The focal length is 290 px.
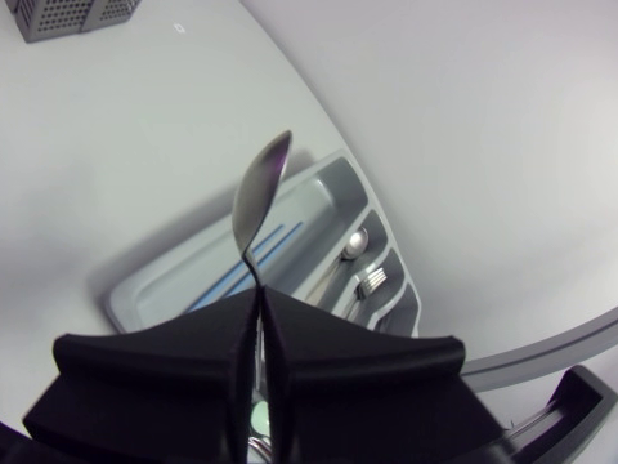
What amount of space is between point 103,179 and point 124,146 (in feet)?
0.131

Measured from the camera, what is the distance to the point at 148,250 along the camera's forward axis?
0.659ft

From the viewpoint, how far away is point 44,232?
0.448 feet

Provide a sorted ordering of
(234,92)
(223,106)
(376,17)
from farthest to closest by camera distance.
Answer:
(376,17), (234,92), (223,106)

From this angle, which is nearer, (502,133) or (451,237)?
(502,133)

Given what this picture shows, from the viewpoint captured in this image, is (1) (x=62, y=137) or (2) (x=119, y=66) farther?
(2) (x=119, y=66)

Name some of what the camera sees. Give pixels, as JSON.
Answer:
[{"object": "organizer", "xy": [142, 290]}, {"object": "fork", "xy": [375, 276]}, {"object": "spoon", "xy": [259, 191]}]

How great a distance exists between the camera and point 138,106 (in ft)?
0.744

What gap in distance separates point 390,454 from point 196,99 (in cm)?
34.6

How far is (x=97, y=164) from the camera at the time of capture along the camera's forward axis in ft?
0.597

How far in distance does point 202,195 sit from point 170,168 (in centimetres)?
4.0

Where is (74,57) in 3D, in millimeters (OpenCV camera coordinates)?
(-219, -169, 174)

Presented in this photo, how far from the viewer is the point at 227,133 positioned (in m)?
0.314

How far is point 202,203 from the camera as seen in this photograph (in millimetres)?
257

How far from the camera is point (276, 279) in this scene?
291 millimetres

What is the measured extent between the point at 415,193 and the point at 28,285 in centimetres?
64.3

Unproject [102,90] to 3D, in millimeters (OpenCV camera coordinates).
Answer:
(-186, -131, 197)

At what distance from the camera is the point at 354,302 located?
0.403 metres
